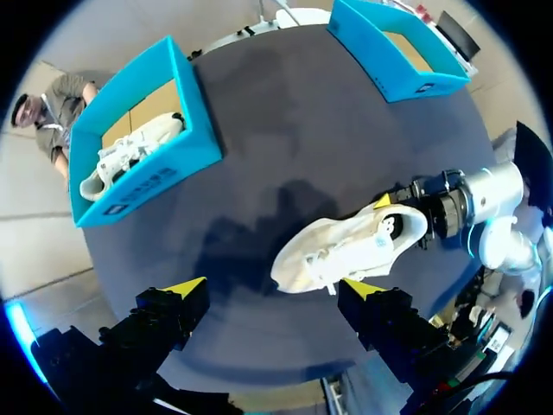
Looking through the camera, the spot at pixel (214, 112) is about 338 mm away.
The spot at pixel (134, 235) sits 355 mm from the camera.
Relative to the camera, the spot at pixel (241, 106) sits at a depth of 336 mm.
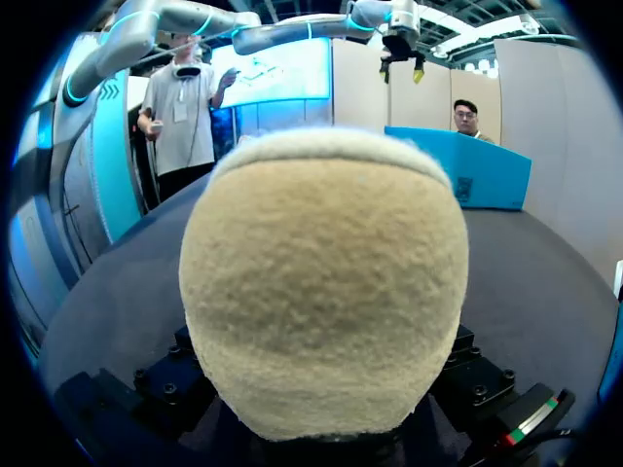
Looking through the camera, the spot at pixel (220, 332) is about 41 mm away.
The spot at pixel (152, 237) sits 248 mm from the camera.
Relative to the camera, the spot at pixel (395, 79) sits at a depth of 1604 mm.
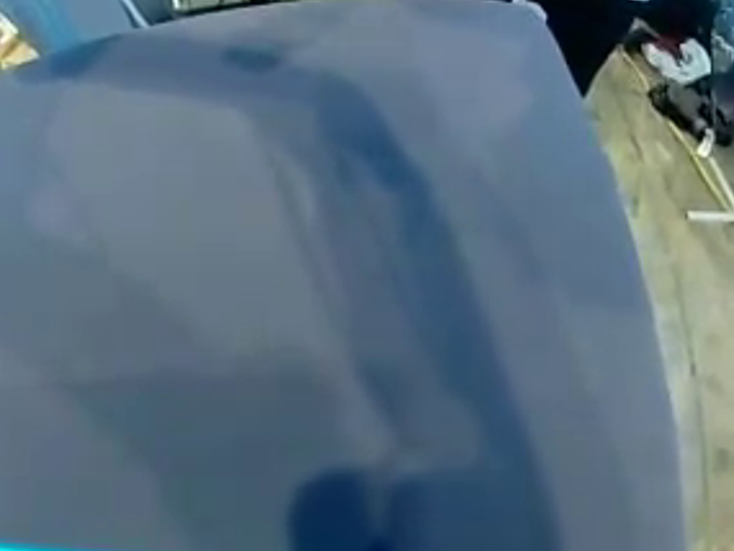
Looking through the camera, the spot at pixel (639, 184) is about 1520 mm away.
The spot at pixel (379, 9) sits 636 mm from the camera.
Relative to the camera, the spot at pixel (459, 374) sits at a depth of 399 mm.
